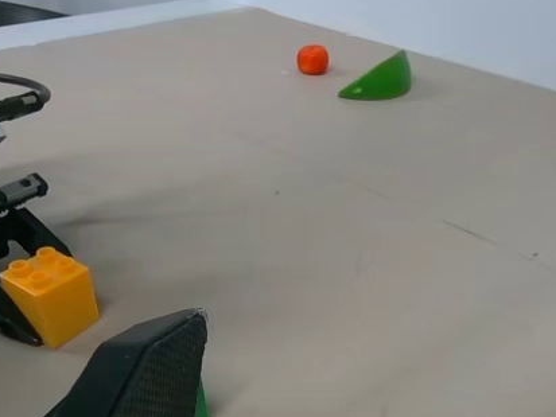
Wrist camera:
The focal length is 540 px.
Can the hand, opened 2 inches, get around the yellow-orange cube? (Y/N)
Y
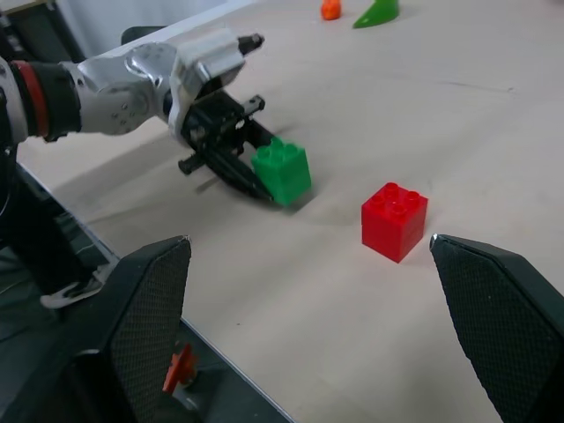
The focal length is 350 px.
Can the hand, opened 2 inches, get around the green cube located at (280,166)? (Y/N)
Y
